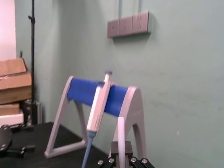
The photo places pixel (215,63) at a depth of twenty-two inches.
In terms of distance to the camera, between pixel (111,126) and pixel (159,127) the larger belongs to pixel (111,126).
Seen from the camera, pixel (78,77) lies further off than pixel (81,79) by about twenty-six inches.
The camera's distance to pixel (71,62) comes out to forty-eight inches.
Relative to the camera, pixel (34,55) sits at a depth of seventy inches.
